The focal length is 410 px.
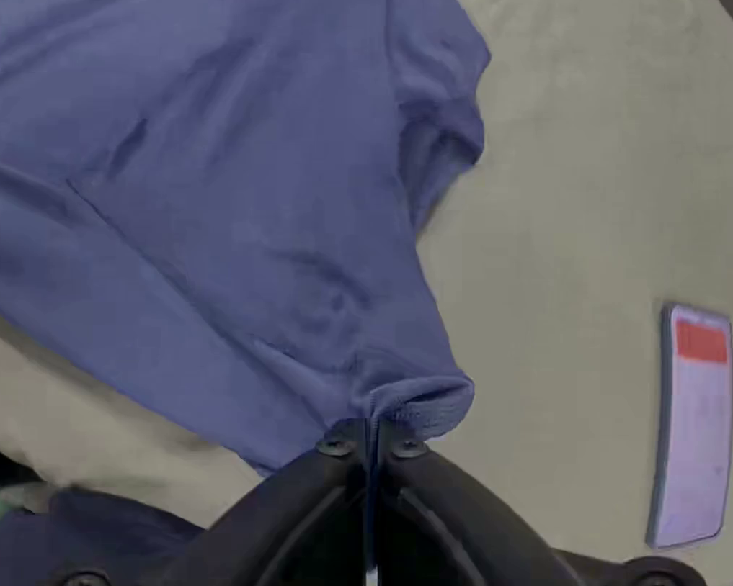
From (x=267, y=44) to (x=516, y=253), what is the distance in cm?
18.2

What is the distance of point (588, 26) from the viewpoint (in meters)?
0.33

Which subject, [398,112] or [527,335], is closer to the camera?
[398,112]

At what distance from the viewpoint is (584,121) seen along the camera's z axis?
27.9cm

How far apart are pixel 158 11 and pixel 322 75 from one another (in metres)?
0.12

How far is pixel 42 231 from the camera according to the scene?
133mm

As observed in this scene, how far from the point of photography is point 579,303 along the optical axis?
0.760 feet

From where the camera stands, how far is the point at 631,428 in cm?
21.2

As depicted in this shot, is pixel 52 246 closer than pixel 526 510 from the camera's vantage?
Yes

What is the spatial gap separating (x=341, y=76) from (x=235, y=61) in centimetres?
5.4

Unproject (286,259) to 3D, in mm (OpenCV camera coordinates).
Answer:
(-29, -12, 144)

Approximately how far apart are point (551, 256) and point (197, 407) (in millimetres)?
213

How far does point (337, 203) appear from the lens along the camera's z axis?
0.509ft

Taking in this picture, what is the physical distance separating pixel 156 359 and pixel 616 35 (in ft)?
1.67

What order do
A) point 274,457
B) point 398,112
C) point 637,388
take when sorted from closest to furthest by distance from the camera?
point 274,457 → point 398,112 → point 637,388

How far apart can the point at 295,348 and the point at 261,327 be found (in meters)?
0.01

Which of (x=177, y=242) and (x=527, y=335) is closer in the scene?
(x=177, y=242)

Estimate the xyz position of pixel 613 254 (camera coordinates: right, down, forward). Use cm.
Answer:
(16.9, -2.3, 24.7)

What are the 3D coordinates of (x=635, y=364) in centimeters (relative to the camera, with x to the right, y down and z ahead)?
(17.2, 4.9, 22.5)

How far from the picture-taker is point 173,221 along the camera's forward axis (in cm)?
14.3

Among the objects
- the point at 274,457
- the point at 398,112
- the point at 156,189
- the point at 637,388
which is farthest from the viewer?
the point at 637,388

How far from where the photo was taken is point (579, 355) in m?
0.22

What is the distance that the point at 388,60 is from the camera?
0.18m
